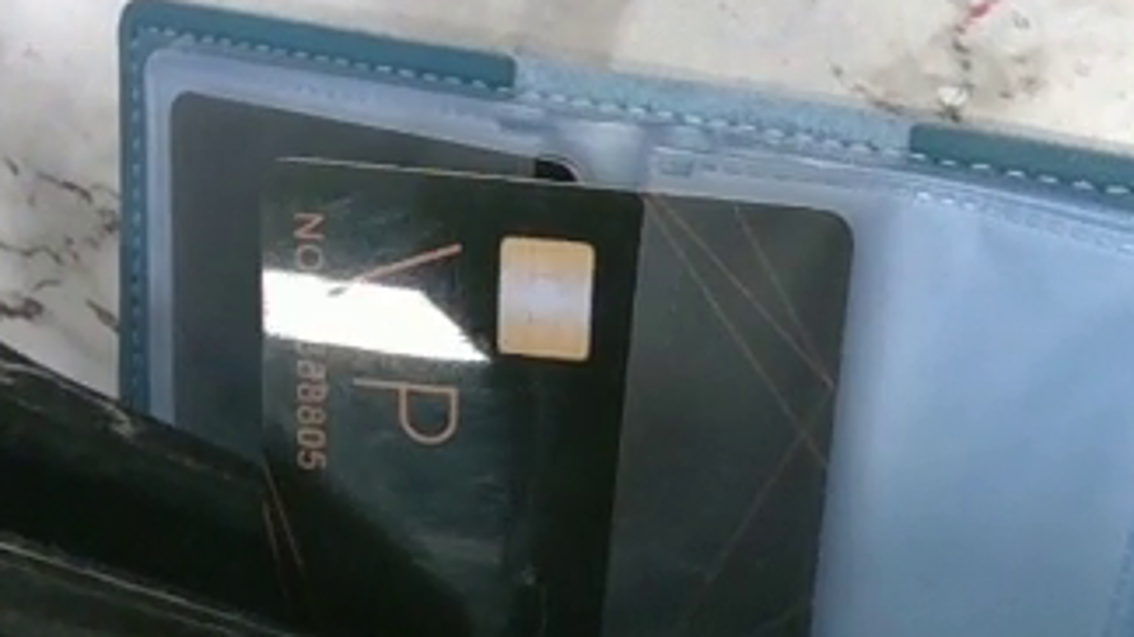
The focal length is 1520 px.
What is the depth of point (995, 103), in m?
0.133
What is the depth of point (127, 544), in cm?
14.8
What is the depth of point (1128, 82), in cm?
12.7
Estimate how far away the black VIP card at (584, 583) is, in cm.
15.4
